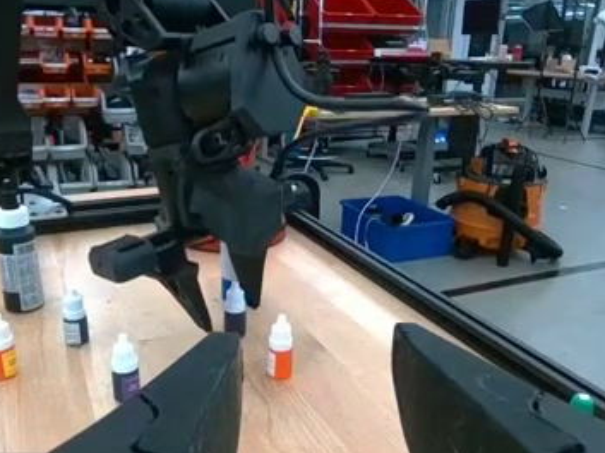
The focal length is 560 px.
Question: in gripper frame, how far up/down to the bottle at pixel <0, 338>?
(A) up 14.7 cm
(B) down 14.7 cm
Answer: (B) down 14.7 cm

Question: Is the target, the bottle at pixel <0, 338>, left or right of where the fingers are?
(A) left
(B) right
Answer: (A) left

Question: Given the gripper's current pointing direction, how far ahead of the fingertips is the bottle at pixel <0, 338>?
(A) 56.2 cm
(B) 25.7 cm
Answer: (B) 25.7 cm

